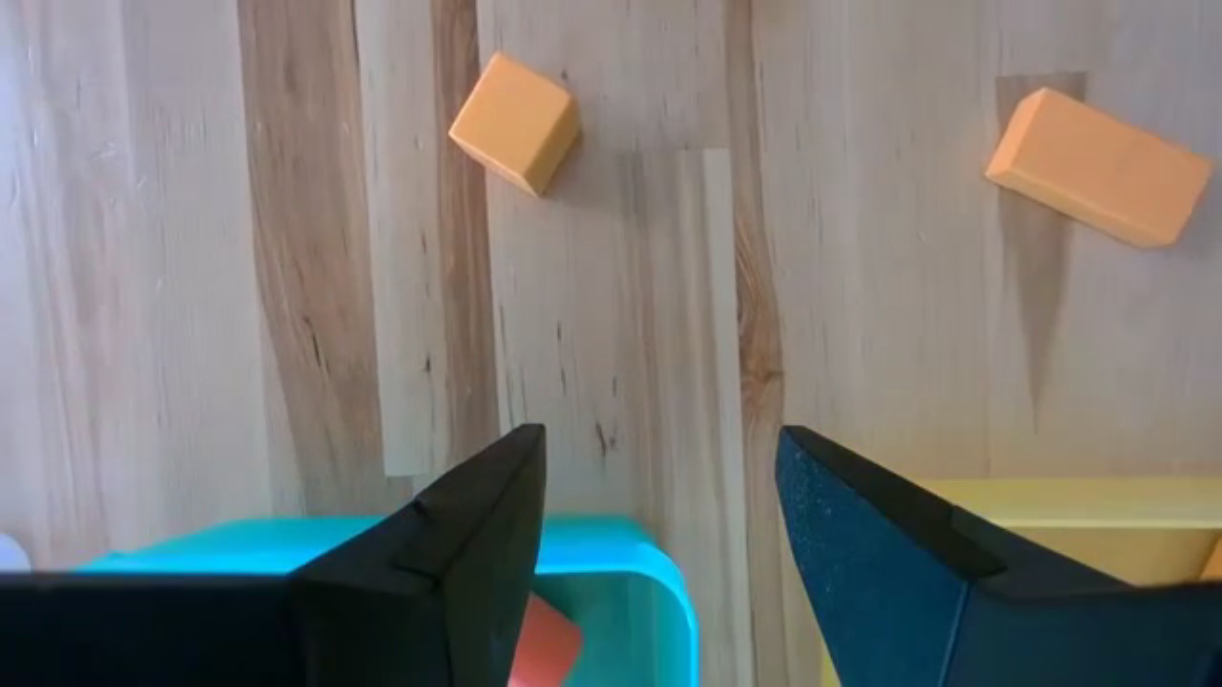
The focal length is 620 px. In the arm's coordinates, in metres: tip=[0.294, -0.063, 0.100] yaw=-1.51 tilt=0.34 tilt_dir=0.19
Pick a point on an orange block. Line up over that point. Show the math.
Orange block: pixel (1079, 161)
Going straight down, the gripper lands at: (659, 398)
Gap right in the image ≈ 0.140 m
Gap up in the image ≈ 0.080 m
Image right, in the arm's axes = (cos(yaw), sin(yaw)) = (cos(-1.51), sin(-1.51)) = (0.061, -0.998)
Image up, in the arm's axes = (-sin(yaw), cos(yaw)) = (0.998, 0.061)
Move = gap right × image right + gap up × image up = 0.140 × (0.061, -0.998) + 0.080 × (0.998, 0.061) = (0.088, -0.135) m
Target = tip + move = (0.294, -0.063) + (0.088, -0.135) = (0.382, -0.198) m
Distance to move = √(0.088² + (-0.135)²) = 0.161 m
Lined up already (within 0.02 m)? 0.161 ≥ 0.02, so no
